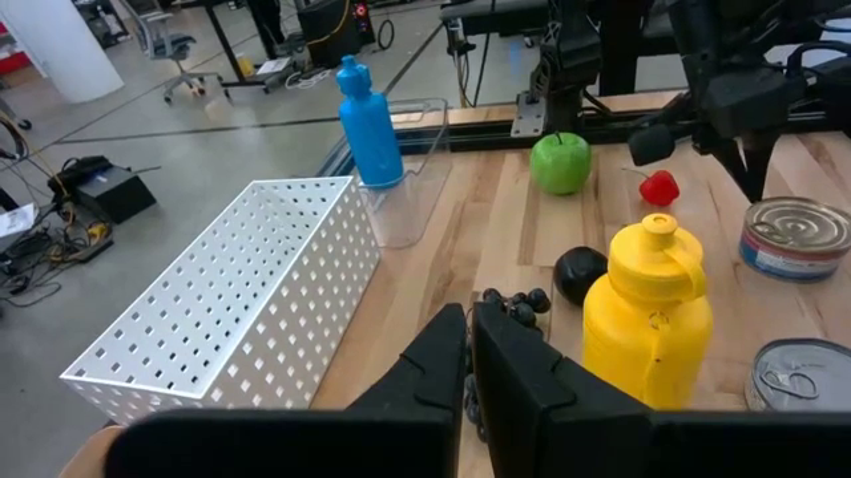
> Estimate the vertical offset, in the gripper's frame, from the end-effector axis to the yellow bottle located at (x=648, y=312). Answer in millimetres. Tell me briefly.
It's 63 millimetres down in the gripper's frame.
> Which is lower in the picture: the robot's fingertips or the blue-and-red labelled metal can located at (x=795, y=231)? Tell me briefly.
The robot's fingertips are lower in the picture.
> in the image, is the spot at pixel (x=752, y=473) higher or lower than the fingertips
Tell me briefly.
The spot at pixel (x=752, y=473) is lower in the image.
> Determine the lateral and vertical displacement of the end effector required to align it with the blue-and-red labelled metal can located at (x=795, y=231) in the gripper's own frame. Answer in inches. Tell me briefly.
Shift 13.2 inches right and 2.8 inches down.
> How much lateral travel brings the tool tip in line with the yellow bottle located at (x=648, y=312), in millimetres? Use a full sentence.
To be in line with the yellow bottle located at (x=648, y=312), the fingertips should slide 112 millimetres right.
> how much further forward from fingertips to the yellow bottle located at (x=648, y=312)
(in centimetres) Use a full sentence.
The gripper's remaining advance to be level with the yellow bottle located at (x=648, y=312) is 11.6 centimetres.
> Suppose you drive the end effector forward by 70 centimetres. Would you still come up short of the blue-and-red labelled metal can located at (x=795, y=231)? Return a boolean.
false
